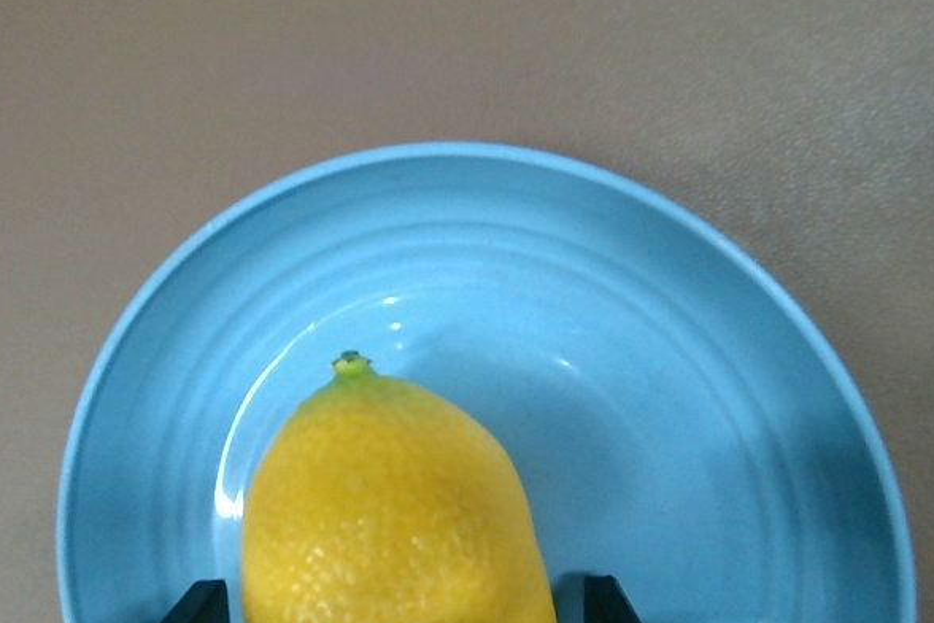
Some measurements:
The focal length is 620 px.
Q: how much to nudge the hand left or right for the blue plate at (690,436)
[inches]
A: 2.6 inches to the right
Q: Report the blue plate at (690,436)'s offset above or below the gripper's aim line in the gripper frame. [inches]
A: 1.8 inches up
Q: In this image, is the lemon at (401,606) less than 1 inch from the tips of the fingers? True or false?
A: False
